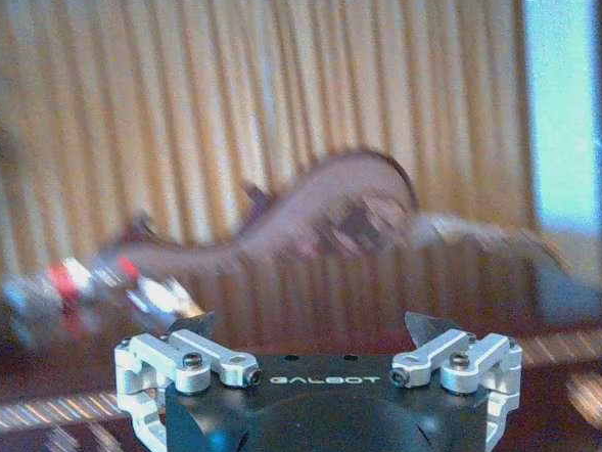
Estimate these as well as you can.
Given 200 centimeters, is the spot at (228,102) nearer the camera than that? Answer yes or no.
no

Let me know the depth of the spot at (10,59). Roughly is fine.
~235 centimeters

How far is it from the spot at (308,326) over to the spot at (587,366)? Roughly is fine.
~31 centimeters

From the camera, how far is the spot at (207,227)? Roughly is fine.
~254 centimeters

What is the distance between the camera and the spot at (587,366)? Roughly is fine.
~43 centimeters

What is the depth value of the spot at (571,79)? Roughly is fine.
~183 centimeters

